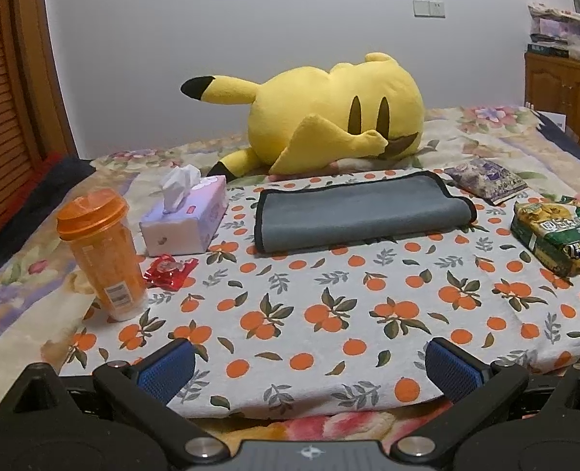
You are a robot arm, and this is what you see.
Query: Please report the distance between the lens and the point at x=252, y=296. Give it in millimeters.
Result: It's roughly 389mm from the lens.
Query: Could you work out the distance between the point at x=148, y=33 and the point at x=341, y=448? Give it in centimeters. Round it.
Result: approx 195cm
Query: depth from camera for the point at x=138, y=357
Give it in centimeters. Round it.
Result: Close to 32cm.
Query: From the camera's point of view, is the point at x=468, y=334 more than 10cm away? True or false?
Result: True.
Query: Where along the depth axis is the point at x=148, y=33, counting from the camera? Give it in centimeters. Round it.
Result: Maybe 151cm.
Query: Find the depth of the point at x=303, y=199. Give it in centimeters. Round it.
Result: I'd estimate 57cm.
